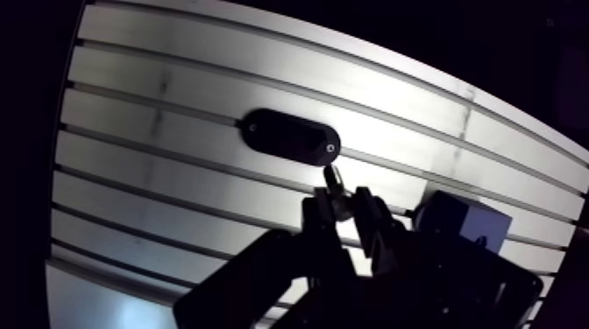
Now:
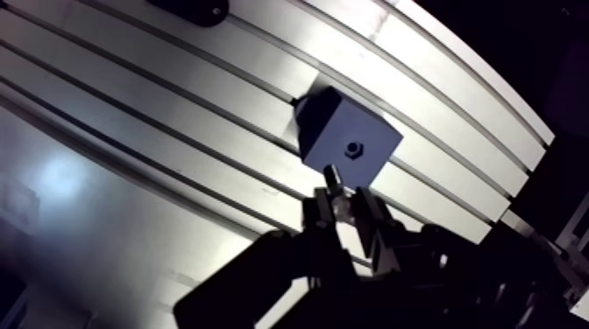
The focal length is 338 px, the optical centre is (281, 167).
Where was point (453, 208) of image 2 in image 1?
[537, 250]
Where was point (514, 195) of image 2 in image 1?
[577, 218]
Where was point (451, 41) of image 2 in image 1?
[515, 115]
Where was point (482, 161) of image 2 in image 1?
[551, 203]
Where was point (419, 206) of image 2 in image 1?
[513, 260]
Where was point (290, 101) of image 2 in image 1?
[404, 214]
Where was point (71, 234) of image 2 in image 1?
out of view
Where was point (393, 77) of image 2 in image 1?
[481, 164]
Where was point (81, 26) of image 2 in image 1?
[172, 184]
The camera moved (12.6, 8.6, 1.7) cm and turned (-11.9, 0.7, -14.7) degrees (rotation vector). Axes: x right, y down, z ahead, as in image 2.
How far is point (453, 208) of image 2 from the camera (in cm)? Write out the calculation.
Match in image 1: (537, 250)
Lens distortion: too large to triangulate
Estimated depth: about 43.2 cm
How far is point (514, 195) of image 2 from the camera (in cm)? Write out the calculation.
Match in image 1: (577, 218)
Lens distortion: too large to triangulate
Estimated depth: about 42.4 cm
